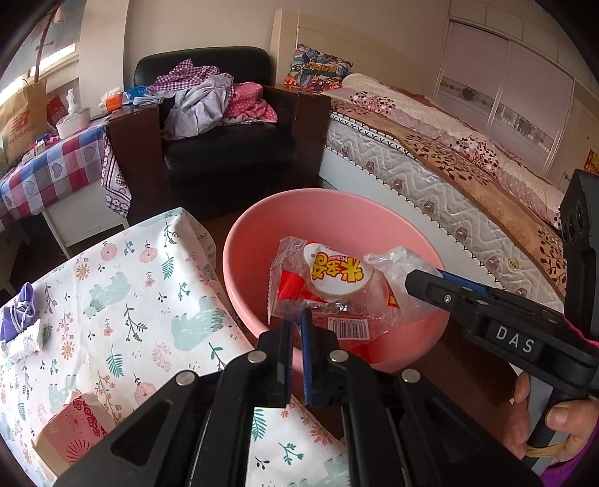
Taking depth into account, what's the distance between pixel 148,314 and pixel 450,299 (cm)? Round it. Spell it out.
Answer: twenty-four centimetres
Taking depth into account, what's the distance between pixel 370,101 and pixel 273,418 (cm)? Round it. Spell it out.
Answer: one hundred twenty-seven centimetres
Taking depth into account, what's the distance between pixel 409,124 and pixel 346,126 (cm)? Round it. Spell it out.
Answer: thirty centimetres
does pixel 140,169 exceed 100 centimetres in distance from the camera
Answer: no
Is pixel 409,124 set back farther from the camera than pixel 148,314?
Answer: yes
